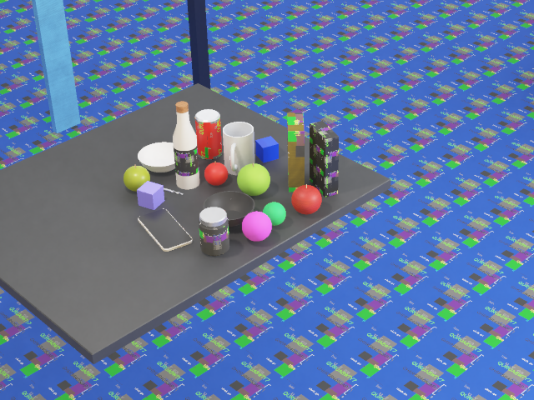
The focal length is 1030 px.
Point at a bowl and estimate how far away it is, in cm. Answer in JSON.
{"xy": [232, 204], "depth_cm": 254.5}
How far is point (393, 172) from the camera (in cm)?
420.9
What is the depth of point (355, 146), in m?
4.386
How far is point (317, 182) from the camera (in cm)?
260.5
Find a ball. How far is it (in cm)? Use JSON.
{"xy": [274, 212], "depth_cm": 245.3}
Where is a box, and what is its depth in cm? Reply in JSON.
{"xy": [324, 158], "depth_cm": 252.7}
